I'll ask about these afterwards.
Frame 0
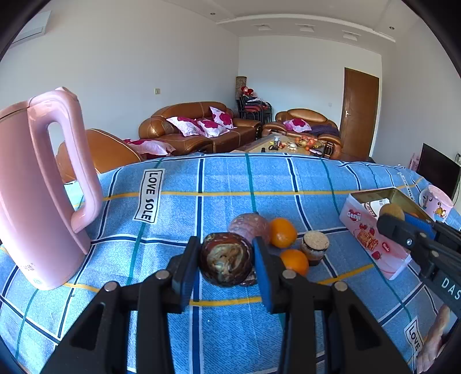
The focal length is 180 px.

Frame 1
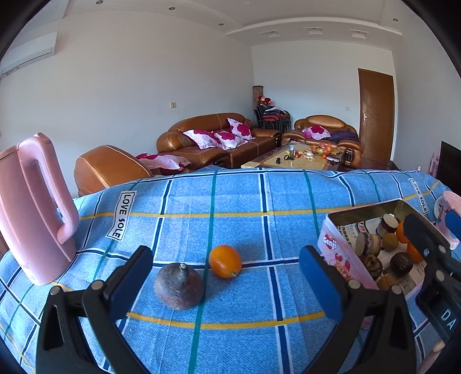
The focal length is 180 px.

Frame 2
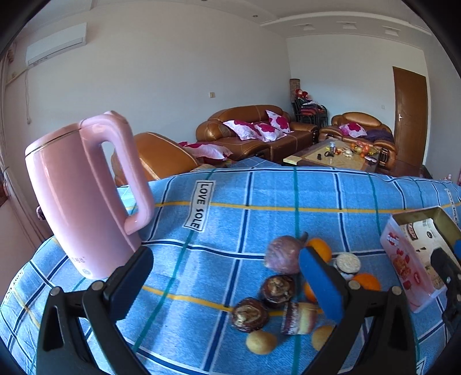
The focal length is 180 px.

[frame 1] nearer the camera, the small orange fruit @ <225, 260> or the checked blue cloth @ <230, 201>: small orange fruit
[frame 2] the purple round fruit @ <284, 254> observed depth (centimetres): 17
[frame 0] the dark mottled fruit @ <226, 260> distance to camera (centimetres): 10
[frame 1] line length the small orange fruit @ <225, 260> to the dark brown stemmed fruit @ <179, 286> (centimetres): 6
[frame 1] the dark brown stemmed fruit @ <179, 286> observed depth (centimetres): 14
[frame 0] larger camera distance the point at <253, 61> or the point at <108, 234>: point at <253, 61>
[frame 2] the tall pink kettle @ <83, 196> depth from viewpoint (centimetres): 16
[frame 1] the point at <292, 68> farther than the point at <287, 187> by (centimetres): 281
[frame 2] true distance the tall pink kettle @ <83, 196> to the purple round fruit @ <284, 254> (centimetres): 24
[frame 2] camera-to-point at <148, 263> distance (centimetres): 9
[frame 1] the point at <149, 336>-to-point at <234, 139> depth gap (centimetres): 229
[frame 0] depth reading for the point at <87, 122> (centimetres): 140
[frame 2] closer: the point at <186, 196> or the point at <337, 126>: point at <186, 196>
